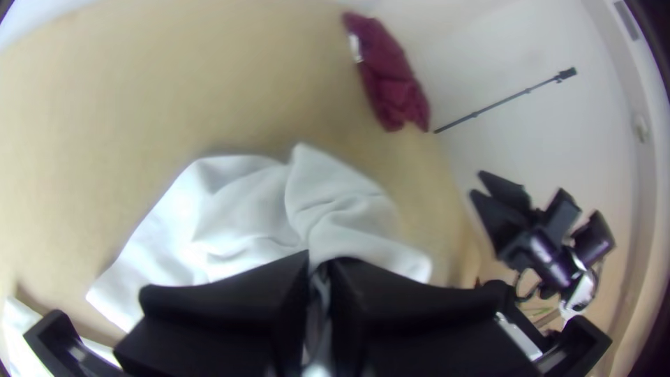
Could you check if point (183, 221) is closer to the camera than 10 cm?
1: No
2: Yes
1
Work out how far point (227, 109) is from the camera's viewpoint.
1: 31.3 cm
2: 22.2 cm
2
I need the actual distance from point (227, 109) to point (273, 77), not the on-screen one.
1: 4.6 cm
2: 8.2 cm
2
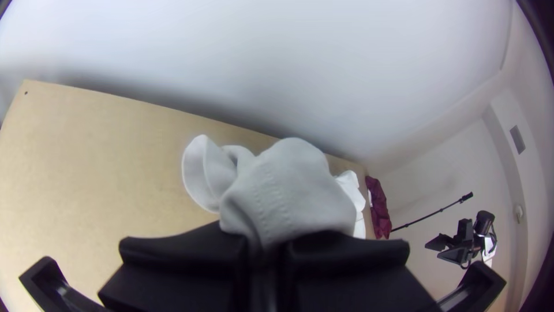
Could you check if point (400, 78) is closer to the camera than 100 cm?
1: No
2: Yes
2
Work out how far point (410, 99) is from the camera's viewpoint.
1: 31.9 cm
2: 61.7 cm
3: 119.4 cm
2
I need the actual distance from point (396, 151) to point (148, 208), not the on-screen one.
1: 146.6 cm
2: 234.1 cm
1
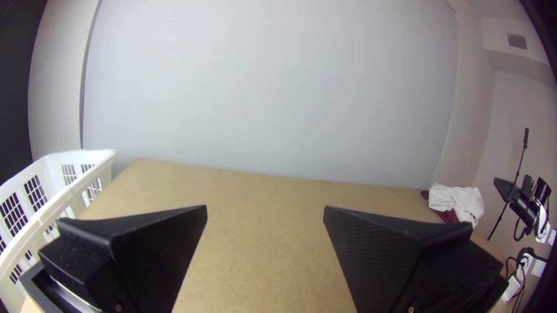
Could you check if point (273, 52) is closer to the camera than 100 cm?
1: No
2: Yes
2
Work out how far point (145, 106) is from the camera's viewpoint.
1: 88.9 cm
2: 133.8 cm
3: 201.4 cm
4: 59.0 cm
4
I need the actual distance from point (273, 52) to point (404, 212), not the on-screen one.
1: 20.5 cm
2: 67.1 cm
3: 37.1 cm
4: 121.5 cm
2
